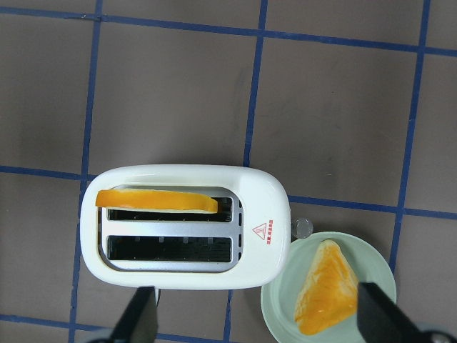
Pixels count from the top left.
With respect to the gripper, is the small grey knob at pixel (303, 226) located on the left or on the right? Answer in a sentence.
To bring the tool in line with the small grey knob at pixel (303, 226), nudge it right.
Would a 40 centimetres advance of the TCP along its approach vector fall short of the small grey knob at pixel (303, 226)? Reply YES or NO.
NO
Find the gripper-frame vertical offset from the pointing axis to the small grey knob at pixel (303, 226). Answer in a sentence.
The up/down offset of the small grey knob at pixel (303, 226) from the tool axis, in the gripper's frame, is 2.6 centimetres down.
